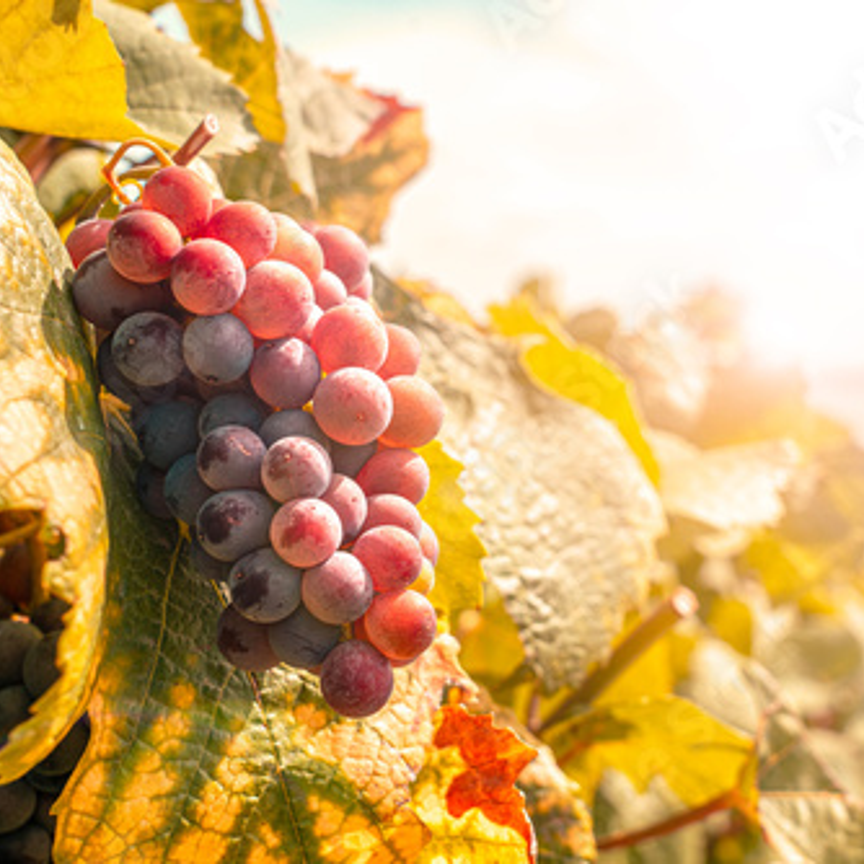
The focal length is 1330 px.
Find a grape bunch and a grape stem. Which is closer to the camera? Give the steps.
Grape bunch: at (270, 425), depth ≈ 28.4 cm
Grape stem: at (627, 653), depth ≈ 47.1 cm
Depths: 28.4 < 47.1
Closer: grape bunch
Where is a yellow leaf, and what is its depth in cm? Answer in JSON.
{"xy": [653, 748], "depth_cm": 46.5}
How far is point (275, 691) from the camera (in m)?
0.30
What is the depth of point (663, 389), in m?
0.63
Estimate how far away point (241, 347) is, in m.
0.28
